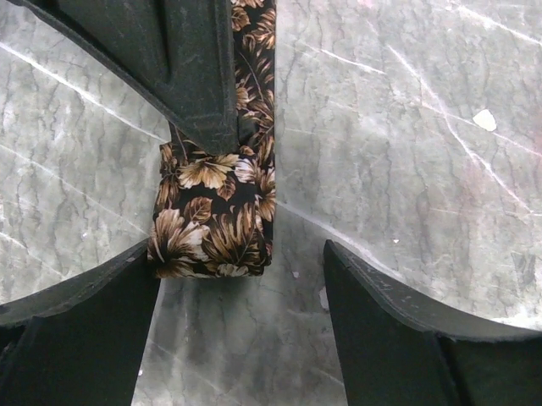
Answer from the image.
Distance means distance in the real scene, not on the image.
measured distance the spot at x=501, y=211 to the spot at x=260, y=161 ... 4 in
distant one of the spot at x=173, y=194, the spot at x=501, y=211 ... The spot at x=501, y=211
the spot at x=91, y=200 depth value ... 6 in
